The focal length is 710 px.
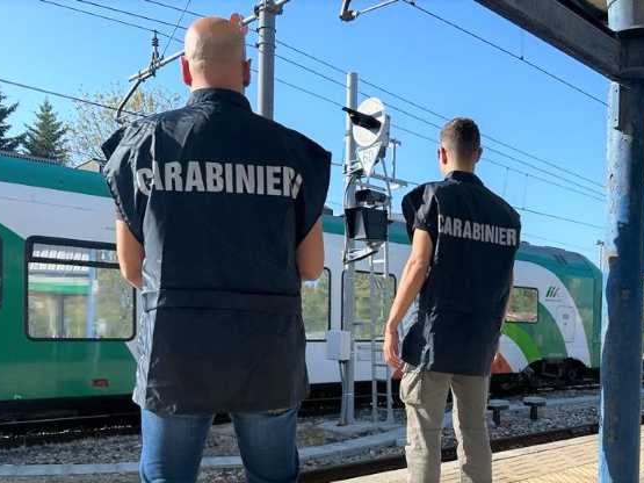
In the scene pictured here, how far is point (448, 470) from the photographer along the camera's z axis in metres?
4.78

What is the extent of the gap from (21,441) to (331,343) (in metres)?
3.78

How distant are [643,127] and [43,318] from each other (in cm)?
711

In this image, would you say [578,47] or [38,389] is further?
[38,389]

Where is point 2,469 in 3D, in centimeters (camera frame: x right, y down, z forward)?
(-271, 194, 614)

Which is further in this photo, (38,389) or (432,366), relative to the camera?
(38,389)

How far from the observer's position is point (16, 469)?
6.14m

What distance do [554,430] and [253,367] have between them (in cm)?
817

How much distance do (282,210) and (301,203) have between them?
0.09 metres

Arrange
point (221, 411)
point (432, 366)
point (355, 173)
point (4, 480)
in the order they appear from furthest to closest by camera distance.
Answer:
point (355, 173) > point (4, 480) > point (432, 366) > point (221, 411)

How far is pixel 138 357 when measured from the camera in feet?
6.44

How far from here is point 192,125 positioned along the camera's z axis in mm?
1890

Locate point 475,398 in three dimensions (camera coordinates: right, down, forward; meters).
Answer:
(0.68, 0.69, 3.12)

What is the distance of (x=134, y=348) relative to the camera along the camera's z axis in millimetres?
9128

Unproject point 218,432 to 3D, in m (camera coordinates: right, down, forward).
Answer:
(-1.18, 2.18, 8.19)

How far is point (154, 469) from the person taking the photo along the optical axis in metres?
1.83

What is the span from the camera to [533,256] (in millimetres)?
15625

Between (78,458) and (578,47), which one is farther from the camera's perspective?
(78,458)

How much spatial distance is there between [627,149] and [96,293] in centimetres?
706

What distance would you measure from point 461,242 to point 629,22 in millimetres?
1452

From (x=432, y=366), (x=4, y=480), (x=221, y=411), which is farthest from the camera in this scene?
(x=4, y=480)

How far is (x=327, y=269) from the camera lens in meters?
11.4

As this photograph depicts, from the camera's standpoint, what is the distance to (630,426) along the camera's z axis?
3457mm
